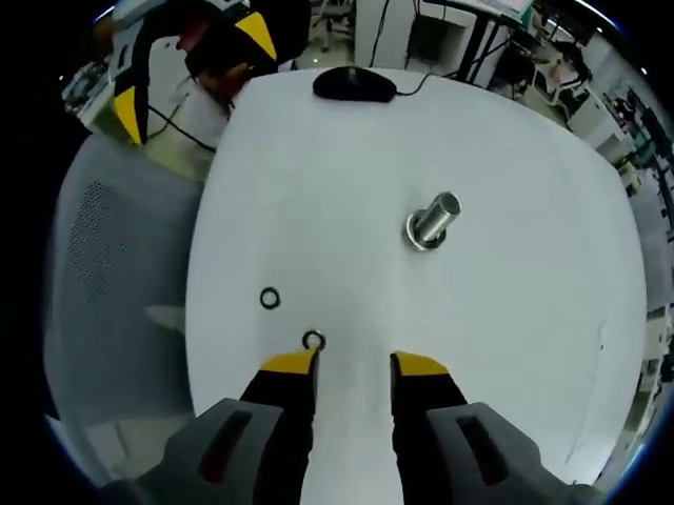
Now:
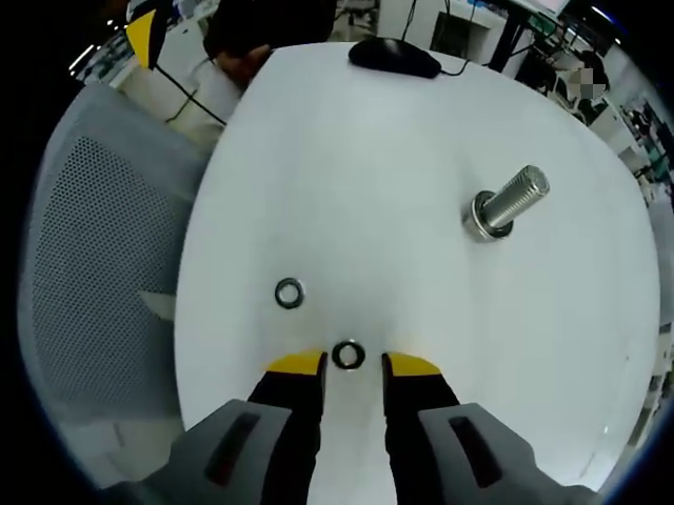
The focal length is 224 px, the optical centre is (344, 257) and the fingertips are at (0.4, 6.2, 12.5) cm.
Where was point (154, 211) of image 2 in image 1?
[156, 239]
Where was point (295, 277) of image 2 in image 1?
[274, 286]
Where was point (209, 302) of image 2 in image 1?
[213, 308]
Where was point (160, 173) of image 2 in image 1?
[162, 207]
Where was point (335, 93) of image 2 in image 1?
[301, 126]
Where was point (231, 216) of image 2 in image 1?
[223, 241]
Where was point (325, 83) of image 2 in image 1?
[293, 117]
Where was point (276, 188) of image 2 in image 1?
[256, 218]
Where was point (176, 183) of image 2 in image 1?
[176, 214]
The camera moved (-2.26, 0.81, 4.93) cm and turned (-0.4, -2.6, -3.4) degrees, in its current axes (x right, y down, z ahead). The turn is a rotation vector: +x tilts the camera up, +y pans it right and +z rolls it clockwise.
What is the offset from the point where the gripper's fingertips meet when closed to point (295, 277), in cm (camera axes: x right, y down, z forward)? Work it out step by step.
Match in image 1: (274, 286)
Lens distortion: too large to triangulate
Depth by eye ≈ 13.7 cm
Right of the camera = (x − centre x) × depth ÷ focal length = (295 − 344) × 13.7 ÷ 224 = -3.0 cm
Down from the camera = (y − centre y) × depth ÷ focal length = (277 − 257) × 13.7 ÷ 224 = 1.2 cm
Offset = (right, down, depth) − fingertips = (-3.0, 1.2, 13.7) − (0.4, 6.2, 12.5) = (-3.4, -5.0, 1.2) cm
Between the fingers? no
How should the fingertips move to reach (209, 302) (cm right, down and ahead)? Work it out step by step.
Match in image 1: (213, 308)
Lens distortion: too large to triangulate
Depth by eye ≈ 13.5 cm
Right of the camera ≈ -9.6 cm
Down from the camera ≈ 3.2 cm
Offset = (right, down, depth) − fingertips = (-9.6, 3.2, 13.5) − (0.4, 6.2, 12.5) = (-10.0, -3.0, 1.0) cm
Between the fingers? no
